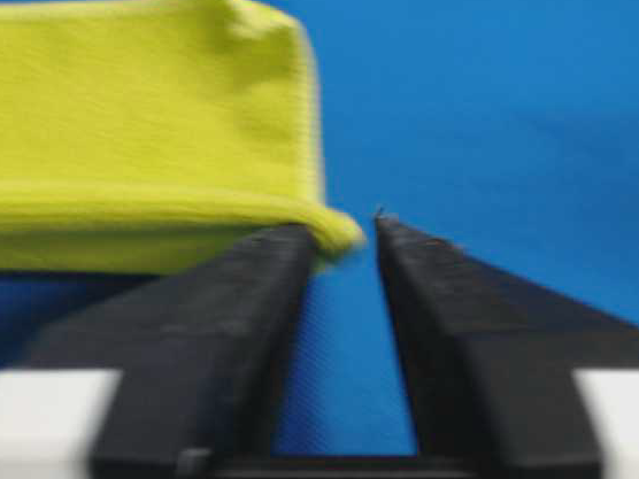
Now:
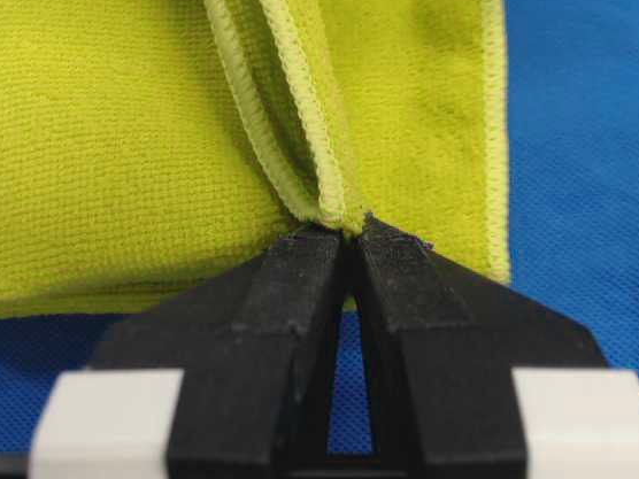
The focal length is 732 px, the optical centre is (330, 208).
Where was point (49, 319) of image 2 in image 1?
out of view
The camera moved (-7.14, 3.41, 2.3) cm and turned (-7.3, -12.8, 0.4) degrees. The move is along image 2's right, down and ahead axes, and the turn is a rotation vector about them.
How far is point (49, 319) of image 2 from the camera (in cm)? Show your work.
Same point in image 1: out of view, so can't triangulate
Depth by eye ~ 19.2 cm
